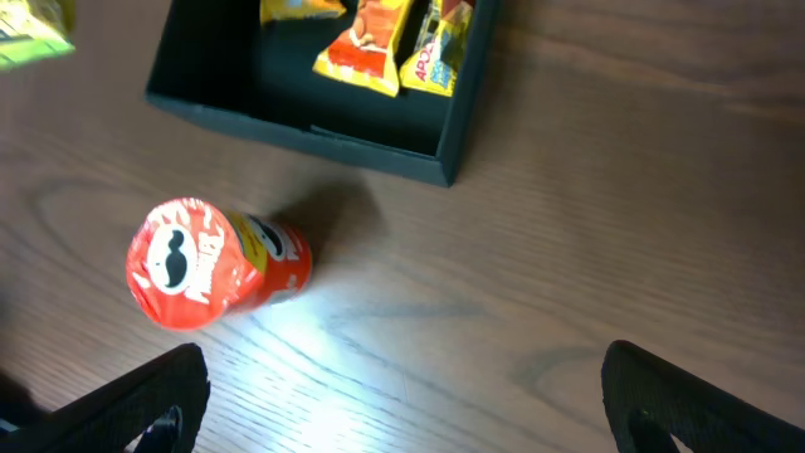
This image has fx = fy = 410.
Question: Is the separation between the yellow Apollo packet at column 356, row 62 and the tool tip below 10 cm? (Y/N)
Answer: N.

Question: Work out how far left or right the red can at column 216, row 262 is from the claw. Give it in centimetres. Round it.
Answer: Left by 10 cm.

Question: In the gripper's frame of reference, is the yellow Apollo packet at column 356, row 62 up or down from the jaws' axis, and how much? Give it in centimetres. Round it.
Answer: Up by 6 cm.

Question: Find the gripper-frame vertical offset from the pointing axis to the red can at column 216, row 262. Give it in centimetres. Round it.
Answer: Down by 4 cm.

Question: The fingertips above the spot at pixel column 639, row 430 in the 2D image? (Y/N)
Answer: Y.

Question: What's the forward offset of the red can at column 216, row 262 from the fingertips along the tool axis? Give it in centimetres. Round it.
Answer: 12 cm.

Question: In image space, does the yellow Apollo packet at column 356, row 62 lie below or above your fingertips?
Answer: Above.

